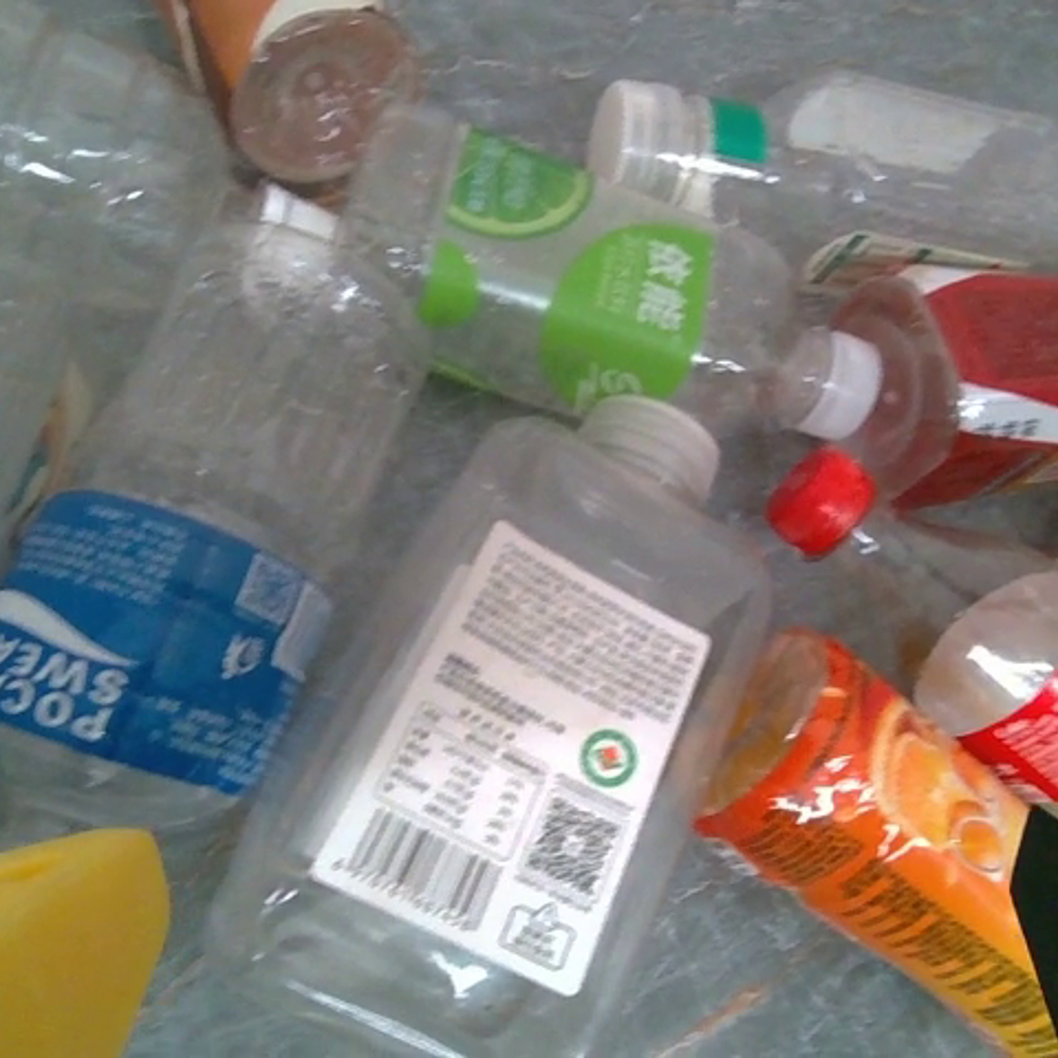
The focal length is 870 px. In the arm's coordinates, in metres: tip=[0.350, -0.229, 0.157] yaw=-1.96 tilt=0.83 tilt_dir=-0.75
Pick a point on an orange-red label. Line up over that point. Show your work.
Orange-red label: at (873, 816)
Spot straight below the gripper: (427, 834)
Error right in the image ≈ 0.102 m
Error up in the image ≈ 0.003 m
Image right, in the arm's axes = (cos(yaw), sin(yaw)) = (cos(-1.96), sin(-1.96)) = (-0.379, -0.925)
Image up, in the arm's axes = (-sin(yaw), cos(yaw)) = (0.925, -0.379)
Move = error right × image right + error up × image up = 0.102 × (-0.379, -0.925) + 0.003 × (0.925, -0.379) = (-0.036, -0.095) m
Goal = tip + move = (0.350, -0.229) + (-0.036, -0.095) = (0.314, -0.324) m
Distance to move = √((-0.036)² + (-0.095)²) = 0.102 m
Already lined up (within 0.02 m)? 0.102 ≥ 0.02, so no
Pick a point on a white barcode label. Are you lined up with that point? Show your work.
White barcode label: at (486, 827)
Spot straight below the gripper: (427, 834)
Error right in the image ≈ 0.012 m
Error up in the image ≈ 0.002 m
Image right, in the arm's axes = (cos(yaw), sin(yaw)) = (cos(-1.96), sin(-1.96)) = (-0.379, -0.925)
Image up, in the arm's axes = (-sin(yaw), cos(yaw)) = (0.925, -0.379)
Move = error right × image right + error up × image up = 0.012 × (-0.379, -0.925) + 0.002 × (0.925, -0.379) = (-0.003, -0.012) m
Goal = tip + move = (0.350, -0.229) + (-0.003, -0.012) = (0.347, -0.241) m
Distance to move = √((-0.003)² + (-0.012)²) = 0.012 m
Lined up (within 0.02 m)? 0.012 < 0.02, so yes
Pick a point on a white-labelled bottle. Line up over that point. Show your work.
White-labelled bottle: at (862, 175)
Spot straight below the gripper: (427, 834)
Error right in the image ≈ 0.127 m
Error up in the image ≈ 0.195 m
Image right, in the arm's axes = (cos(yaw), sin(yaw)) = (cos(-1.96), sin(-1.96)) = (-0.379, -0.925)
Image up, in the arm's axes = (-sin(yaw), cos(yaw)) = (0.925, -0.379)
Move = error right × image right + error up × image up = 0.127 × (-0.379, -0.925) + 0.195 × (0.925, -0.379) = (0.132, -0.191) m
Goal = tip + move = (0.350, -0.229) + (0.132, -0.191) = (0.482, -0.420) m
Distance to move = √(0.132² + (-0.191)²) = 0.232 m
Already lined up (within 0.02 m)? 0.232 ≥ 0.02, so no
